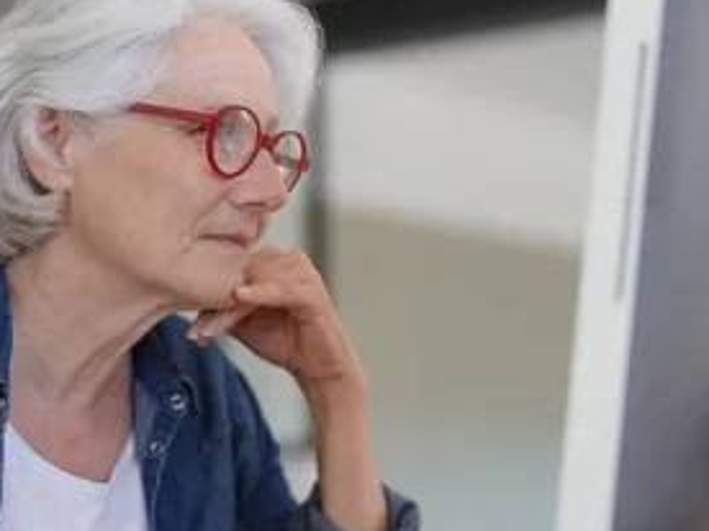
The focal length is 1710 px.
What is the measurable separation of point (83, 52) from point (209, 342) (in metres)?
0.32

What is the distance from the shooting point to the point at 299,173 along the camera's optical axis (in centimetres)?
171

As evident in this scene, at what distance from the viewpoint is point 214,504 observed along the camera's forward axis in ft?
5.51

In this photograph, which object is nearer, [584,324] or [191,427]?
[584,324]

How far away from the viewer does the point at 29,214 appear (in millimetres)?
1652

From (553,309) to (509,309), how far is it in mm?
155

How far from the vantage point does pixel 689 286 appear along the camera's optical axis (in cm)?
87

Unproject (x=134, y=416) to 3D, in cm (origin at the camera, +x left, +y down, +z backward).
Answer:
(21, 15, -169)

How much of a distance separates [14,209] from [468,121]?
14.9 feet

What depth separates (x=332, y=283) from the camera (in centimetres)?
604

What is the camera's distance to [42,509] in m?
1.58

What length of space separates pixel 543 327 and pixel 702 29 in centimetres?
511

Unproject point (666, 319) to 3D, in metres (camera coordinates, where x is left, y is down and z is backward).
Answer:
(-0.16, 0.03, -0.84)

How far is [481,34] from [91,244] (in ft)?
14.5

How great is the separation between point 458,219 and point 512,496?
100cm

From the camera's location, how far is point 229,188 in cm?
164

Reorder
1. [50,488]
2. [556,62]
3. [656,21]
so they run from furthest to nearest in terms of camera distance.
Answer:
[556,62] > [50,488] > [656,21]

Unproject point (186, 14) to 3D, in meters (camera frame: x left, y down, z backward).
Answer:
(0.16, -0.24, -1.68)

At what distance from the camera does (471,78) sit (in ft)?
19.8

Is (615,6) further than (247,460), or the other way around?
(247,460)

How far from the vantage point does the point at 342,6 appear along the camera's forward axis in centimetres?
594

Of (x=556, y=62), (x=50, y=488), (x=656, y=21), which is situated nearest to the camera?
(x=656, y=21)

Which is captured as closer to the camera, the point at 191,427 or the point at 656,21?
the point at 656,21
